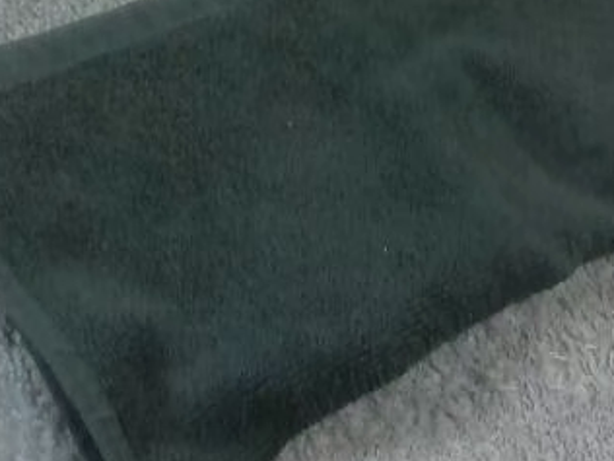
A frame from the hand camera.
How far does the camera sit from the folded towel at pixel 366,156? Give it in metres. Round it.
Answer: 0.35m
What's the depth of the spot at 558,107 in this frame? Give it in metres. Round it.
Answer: 0.37m
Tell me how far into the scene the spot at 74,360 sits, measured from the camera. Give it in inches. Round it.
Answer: 12in
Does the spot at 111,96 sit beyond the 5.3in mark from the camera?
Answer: yes
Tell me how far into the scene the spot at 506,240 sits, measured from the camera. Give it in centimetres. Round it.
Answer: 35cm
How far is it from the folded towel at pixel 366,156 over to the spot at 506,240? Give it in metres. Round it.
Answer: 0.05m
